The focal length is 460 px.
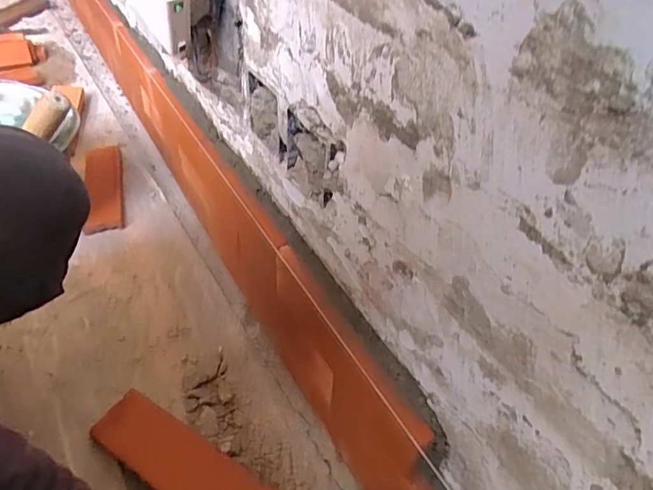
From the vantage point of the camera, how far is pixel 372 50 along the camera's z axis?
27.6 cm

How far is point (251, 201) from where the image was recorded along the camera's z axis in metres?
0.517

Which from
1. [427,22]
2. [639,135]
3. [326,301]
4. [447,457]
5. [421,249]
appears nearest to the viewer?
[639,135]

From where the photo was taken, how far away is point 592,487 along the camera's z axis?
23.3 cm

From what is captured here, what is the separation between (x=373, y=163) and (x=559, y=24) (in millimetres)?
152

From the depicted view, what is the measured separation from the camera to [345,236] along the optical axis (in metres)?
0.382

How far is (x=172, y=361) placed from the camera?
55.8 centimetres

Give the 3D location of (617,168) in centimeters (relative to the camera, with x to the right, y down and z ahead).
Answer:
(11.0, -2.9, 17.3)

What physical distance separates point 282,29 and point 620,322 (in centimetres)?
31.0

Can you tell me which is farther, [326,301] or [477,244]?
[326,301]

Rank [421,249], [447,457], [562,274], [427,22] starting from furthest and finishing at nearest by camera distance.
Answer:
[447,457] > [421,249] > [427,22] > [562,274]

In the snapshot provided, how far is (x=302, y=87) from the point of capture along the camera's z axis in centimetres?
36.5

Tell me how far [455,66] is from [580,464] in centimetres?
21.1

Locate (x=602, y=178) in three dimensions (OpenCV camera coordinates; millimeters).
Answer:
(108, -26, 180)

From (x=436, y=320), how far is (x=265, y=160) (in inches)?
10.35

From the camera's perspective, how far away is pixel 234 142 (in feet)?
1.828

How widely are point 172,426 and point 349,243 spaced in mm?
285

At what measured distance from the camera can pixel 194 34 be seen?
0.465 meters

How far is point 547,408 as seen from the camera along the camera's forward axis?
9.60 inches

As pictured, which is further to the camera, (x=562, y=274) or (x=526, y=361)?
(x=526, y=361)

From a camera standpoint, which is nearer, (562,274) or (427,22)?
(562,274)

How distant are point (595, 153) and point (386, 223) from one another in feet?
0.518

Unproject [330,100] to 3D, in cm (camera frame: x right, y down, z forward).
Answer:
(0.3, -10.6, 33.6)
